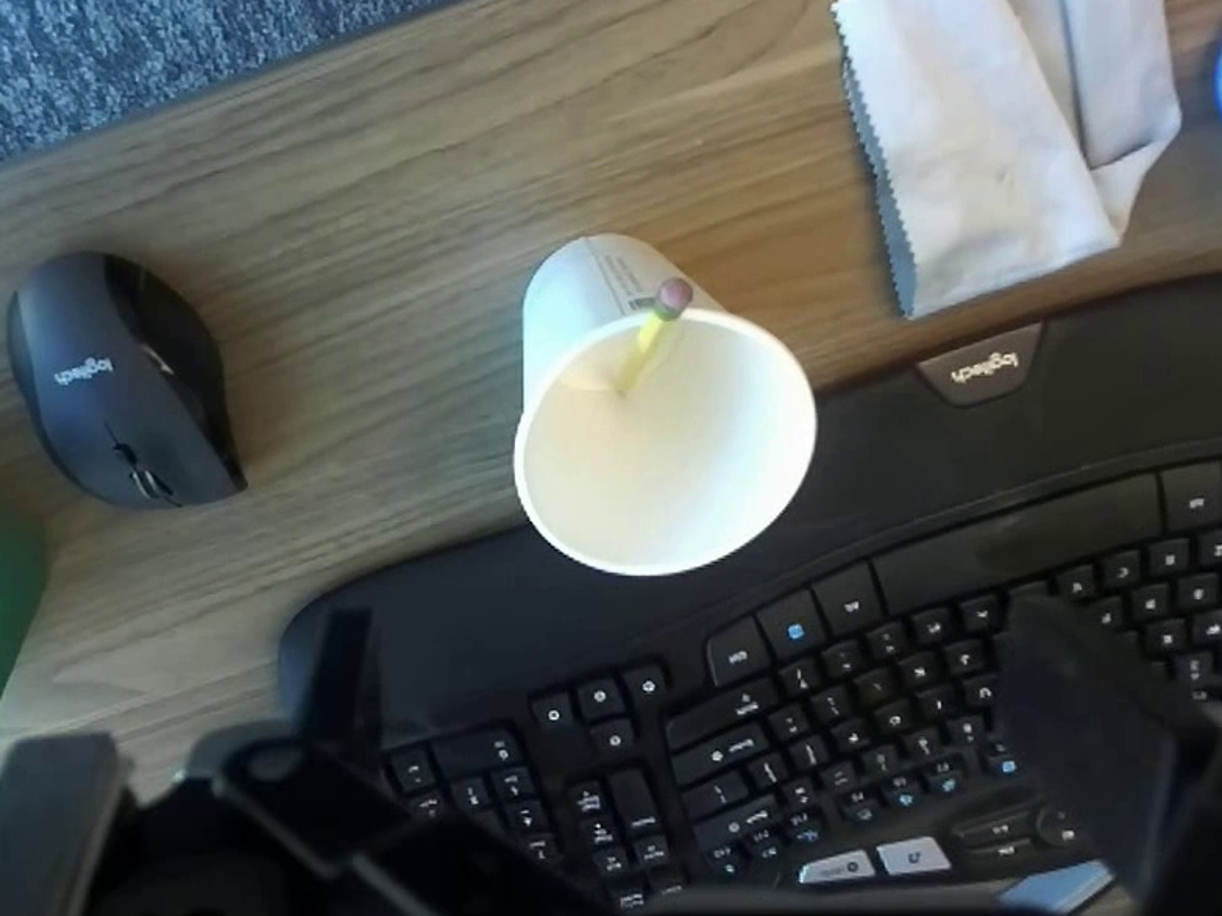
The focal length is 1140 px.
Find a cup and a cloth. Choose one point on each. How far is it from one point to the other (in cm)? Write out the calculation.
Cup: at (659, 470), depth ≈ 36.7 cm
Cloth: at (1007, 80), depth ≈ 37.7 cm
Difference in the image plane ≈ 17.3 cm
Depth difference = 37.7 − 36.7 = 1.0 cm
Distance = √(difference in the image plane² + depth difference²) = √(17.3² + 1.0²) = 17.3 cm
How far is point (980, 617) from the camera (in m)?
0.465
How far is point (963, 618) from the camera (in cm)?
46.5
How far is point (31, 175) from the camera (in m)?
0.384
